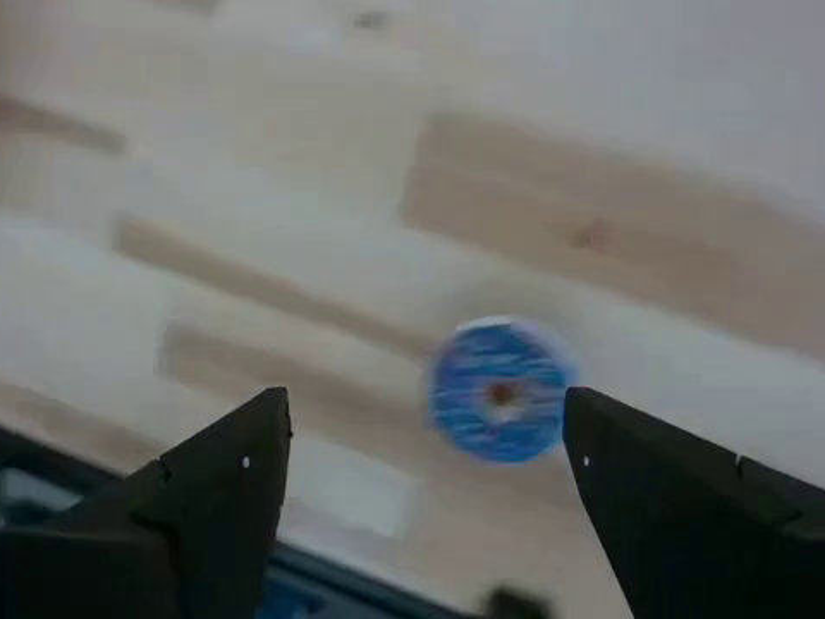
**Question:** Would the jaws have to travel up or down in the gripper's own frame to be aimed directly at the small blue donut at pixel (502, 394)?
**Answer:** Down.

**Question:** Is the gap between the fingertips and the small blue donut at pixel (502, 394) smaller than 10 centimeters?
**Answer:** Yes.

